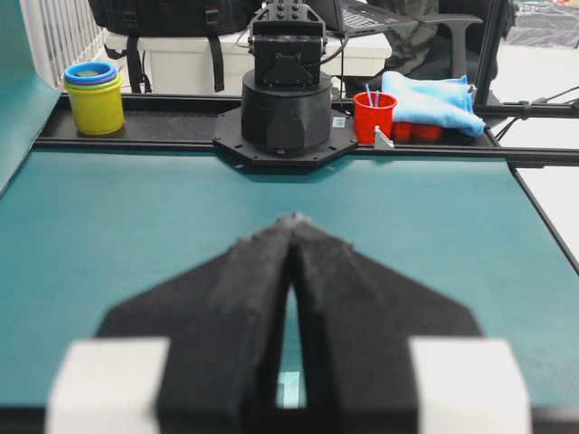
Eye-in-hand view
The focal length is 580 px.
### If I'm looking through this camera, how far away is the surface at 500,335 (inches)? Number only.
19.3

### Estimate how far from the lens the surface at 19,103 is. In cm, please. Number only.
76.1

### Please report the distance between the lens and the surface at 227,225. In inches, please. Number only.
25.2

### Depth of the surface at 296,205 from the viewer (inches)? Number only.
26.5

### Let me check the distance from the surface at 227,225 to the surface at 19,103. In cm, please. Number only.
35.0

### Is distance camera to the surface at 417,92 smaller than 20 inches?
No.

